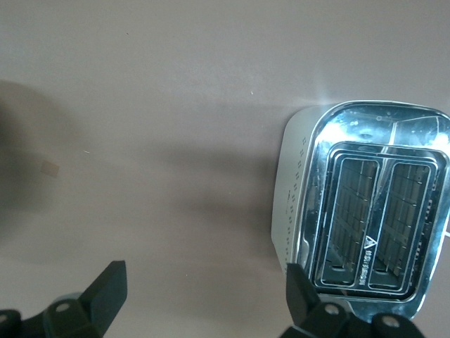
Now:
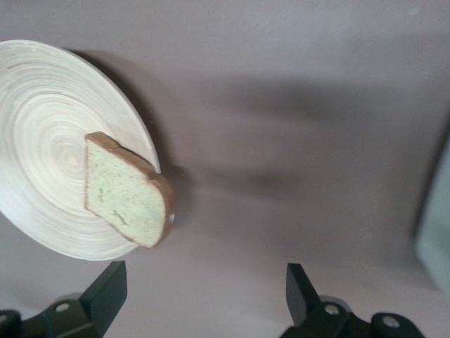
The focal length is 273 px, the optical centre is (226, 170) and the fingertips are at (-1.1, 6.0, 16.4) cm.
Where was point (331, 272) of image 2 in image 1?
[221, 268]
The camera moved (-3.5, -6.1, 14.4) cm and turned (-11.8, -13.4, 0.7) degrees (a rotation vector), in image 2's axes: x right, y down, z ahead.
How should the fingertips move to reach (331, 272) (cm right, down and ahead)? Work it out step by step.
Same point in image 1: (221, 268)
Lens distortion: small
With the camera's turn undone = (221, 268) rotated by (11.8, 13.4, -0.7) degrees = (285, 209)
Shift in y = 209 - 272 = -63 px
Pixels from centre = 209 - 170 = 39 px
Depth = (focal length · move down - pixels from centre · move ahead) / shift = (273 · (-6.1) - 39 · 14.4) / (-63) = (-1665.3 - 561.6) / (-63) = -2226.9 / (-63) = 35.3 cm
Right of the camera ≈ 13.7 cm
Down from the camera ≈ 13.4 cm
Offset = (right, down, depth) - fingertips = (13.7, 13.4, 35.3) - (-1.1, 6.0, 16.4) = (14.8, 7.4, 18.9) cm
Is that point where the fingertips would close? no
